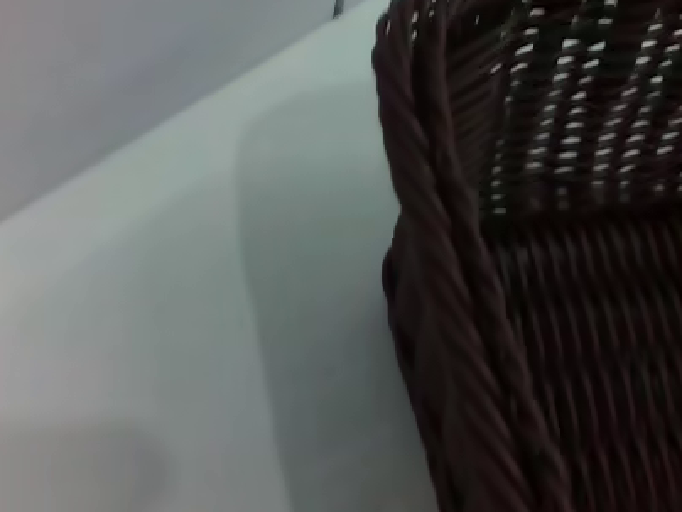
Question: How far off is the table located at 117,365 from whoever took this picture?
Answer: ~0.38 m.

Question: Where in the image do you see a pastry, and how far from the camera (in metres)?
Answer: Not visible.

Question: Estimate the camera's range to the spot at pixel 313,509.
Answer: ~0.36 m.

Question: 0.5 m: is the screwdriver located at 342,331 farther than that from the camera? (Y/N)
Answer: Screwdriver not visible.

